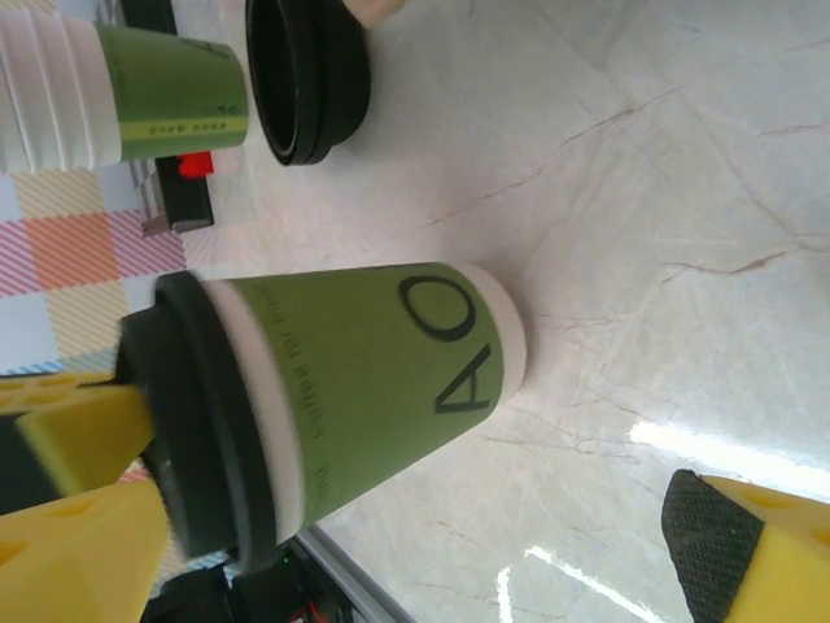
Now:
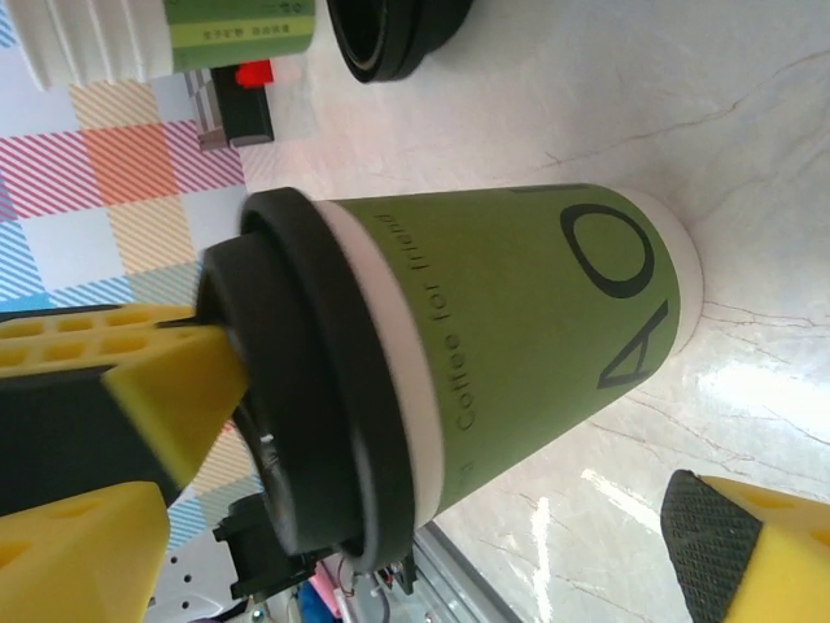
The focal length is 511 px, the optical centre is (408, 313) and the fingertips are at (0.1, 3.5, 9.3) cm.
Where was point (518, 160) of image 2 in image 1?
[408, 223]
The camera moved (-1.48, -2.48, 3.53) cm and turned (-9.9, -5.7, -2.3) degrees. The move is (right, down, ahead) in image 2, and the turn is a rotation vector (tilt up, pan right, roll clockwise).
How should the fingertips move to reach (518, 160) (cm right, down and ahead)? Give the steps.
Match in image 1: (408, 223)
Lens distortion: small
Without the rotation = (408, 223) rotated by (9.9, 5.7, 2.3) degrees = (466, 128)
Disparity in x = 466 − 518 = -52 px
Pixels from centre = 466 − 408 = 58 px
Depth = (focal length × move right − pixels from centre × move ahead) / disparity = (511 × (-1.48) − 58 × 3.53) / (-52) = (-756.28 − 204.74) / (-52) = -961.02 / (-52) = 18.5 cm
Right of the camera = (x − centre x) × depth / focal length = (518 − 408) × 18.5 / 511 = 4.0 cm
Down from the camera = (y − centre y) × depth / focal length = (160 − 313) × 18.5 / 511 = -5.5 cm
Offset = (right, down, depth) − fingertips = (4.0, -5.5, 18.5) − (0.1, 3.5, 9.3) = (3.9, -9.0, 9.2) cm
Between the fingers? no
